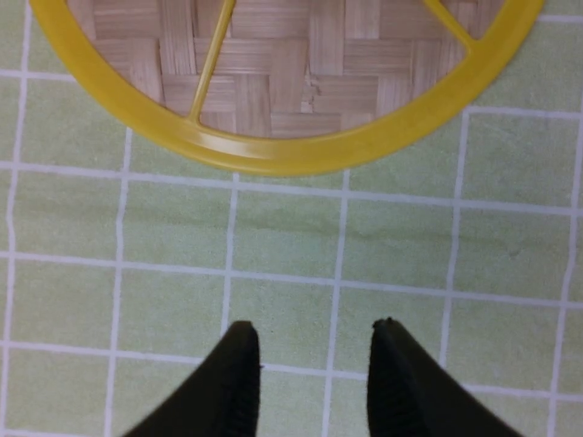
Operator: what is distance between the surface at (331,79) and the surface at (546,330)
In millimetres, please. Digits only.
Robot: 140
Operator: What depth would a depth sensor at the camera report for the surface at (469,328) in millimetres? Digits only.
Robot: 233
Operator: Along the viewing direction, how far away is the surface at (546,330) in millimetres? Digits only.
Robot: 231
Operator: In this picture, how far from the camera is the surface at (373,156) in millimetres? Digits only.
Robot: 223
Operator: What depth would a depth sensor at the camera report for the surface at (331,79) in millimetres? Digits only.
Robot: 228
Operator: Say the depth of the surface at (48,43). In millimetres, please. Digits only.
Robot: 237
Operator: From this vantage point, how far off is the surface at (400,234) in millimetres? Digits only.
Robot: 233
